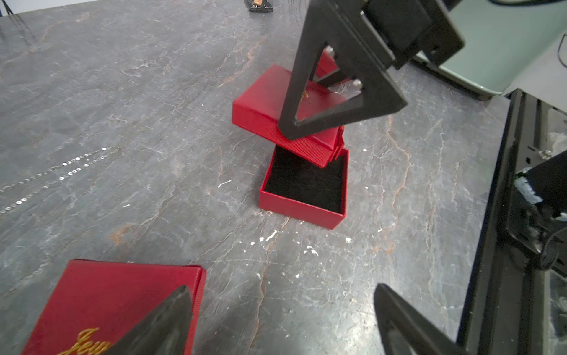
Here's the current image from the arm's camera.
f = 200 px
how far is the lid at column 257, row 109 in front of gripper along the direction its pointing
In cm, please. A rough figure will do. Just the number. 10
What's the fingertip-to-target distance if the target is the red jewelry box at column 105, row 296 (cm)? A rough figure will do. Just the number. 12
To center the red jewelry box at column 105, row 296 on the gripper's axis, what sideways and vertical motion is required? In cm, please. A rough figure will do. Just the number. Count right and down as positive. (-11, 3)
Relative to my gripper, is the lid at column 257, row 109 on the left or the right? left
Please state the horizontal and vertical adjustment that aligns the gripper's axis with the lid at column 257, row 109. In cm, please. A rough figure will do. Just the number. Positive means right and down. (-2, -6)
